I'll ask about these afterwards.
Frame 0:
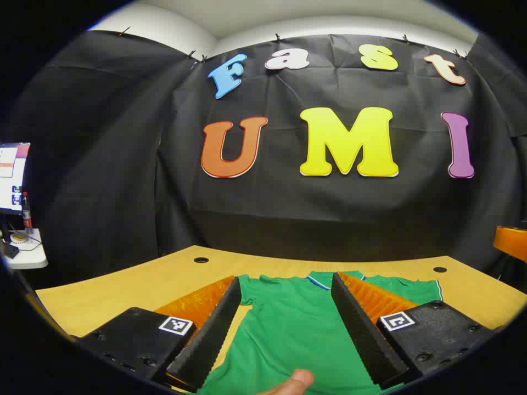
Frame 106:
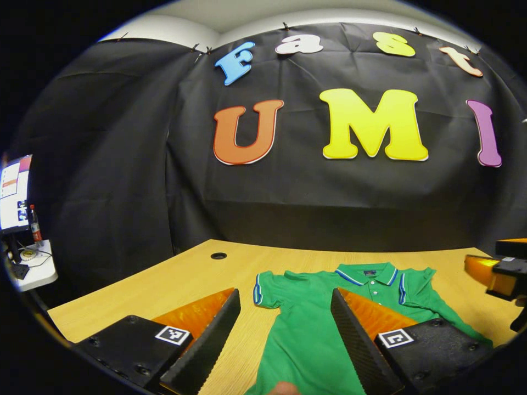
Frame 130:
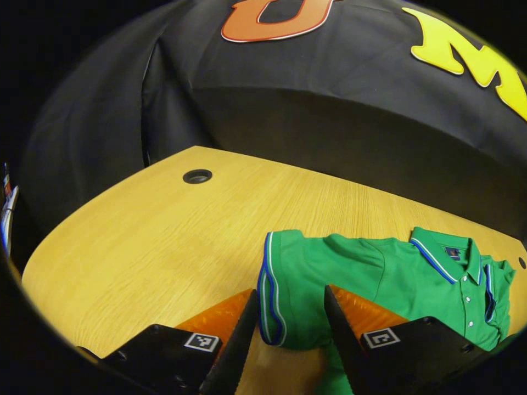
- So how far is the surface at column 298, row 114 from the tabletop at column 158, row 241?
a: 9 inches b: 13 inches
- b
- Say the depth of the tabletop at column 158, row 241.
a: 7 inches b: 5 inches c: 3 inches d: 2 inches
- a
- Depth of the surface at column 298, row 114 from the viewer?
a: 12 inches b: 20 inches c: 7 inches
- a
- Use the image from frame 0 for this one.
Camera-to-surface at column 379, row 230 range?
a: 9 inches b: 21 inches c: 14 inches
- b
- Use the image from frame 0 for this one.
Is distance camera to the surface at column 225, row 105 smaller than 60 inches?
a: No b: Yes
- b
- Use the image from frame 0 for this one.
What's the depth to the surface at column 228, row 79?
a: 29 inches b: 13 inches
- a
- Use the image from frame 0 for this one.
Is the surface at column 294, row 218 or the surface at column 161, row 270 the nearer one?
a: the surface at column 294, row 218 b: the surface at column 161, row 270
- b
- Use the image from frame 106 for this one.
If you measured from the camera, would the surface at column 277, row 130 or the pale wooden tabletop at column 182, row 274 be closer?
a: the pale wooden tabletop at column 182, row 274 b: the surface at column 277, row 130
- a
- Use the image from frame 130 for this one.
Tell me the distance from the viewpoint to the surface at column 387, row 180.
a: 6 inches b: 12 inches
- b
